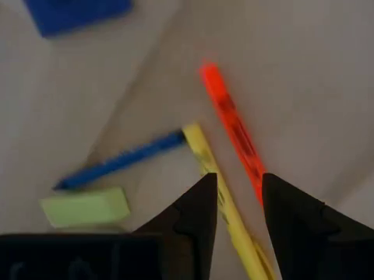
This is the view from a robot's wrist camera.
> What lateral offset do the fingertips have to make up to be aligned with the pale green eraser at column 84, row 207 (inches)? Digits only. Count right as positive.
-3.7
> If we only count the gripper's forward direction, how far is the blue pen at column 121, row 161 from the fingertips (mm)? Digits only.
33
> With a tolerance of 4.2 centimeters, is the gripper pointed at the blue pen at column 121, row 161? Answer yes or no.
No.
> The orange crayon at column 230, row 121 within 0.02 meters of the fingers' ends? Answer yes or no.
No.
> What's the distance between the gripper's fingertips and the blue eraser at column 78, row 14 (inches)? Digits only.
4.2
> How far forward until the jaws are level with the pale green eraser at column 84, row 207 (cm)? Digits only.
3.4
